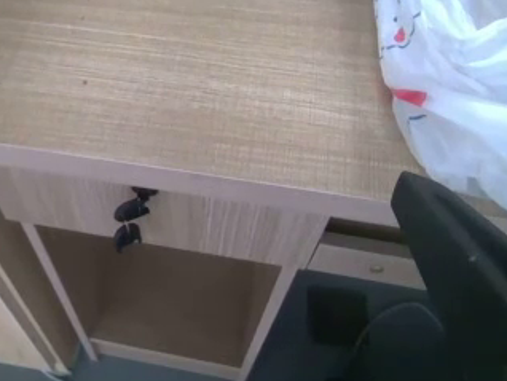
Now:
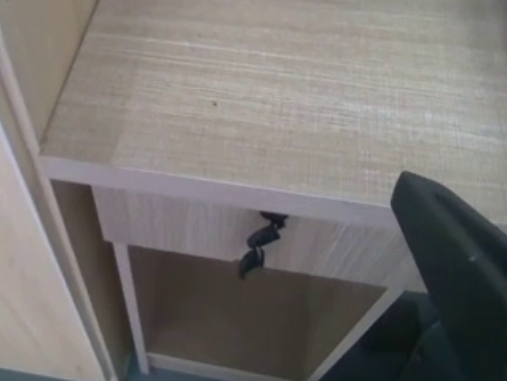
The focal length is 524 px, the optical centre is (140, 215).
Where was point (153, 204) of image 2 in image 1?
[35, 180]
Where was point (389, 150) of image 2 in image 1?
[243, 126]
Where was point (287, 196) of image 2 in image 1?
[142, 170]
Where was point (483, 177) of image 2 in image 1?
[328, 151]
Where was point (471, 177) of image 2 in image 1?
[316, 151]
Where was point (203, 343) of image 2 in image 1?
[145, 329]
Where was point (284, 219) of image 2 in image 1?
[153, 193]
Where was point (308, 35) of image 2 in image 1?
[187, 19]
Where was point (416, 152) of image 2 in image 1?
[270, 127]
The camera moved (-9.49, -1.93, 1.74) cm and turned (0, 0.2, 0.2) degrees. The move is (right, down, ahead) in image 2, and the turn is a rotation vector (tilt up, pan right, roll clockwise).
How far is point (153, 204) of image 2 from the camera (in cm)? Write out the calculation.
Match in image 1: (35, 180)
Lens distortion: small
Corrected for the turn = (35, 180) rotated by (0, -0.2, -0.2) degrees = (33, 180)
Shift in x = 33 - 153 = -120 px
Pixels from centre = 33 - 140 = -107 px
Depth = (focal length * move right - pixels from centre * move ahead) / shift = (524 * (-9.49) - (-107) * 1.74) / (-120) = (-4972.76 - (-186.18)) / (-120) = -4786.58 / (-120) = 39.9 cm
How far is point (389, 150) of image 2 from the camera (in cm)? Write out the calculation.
Match in image 1: (243, 126)
Lens distortion: small
Corrected for the turn = (243, 126) rotated by (0, -0.2, -0.2) degrees = (241, 126)
Shift in x = 241 - 389 = -148 px
Pixels from centre = 241 - 140 = 101 px
Depth = (focal length * move right - pixels from centre * move ahead) / shift = (524 * (-9.49) - 101 * 1.74) / (-148) = (-4972.76 - 175.74) / (-148) = -5148.5 / (-148) = 34.8 cm
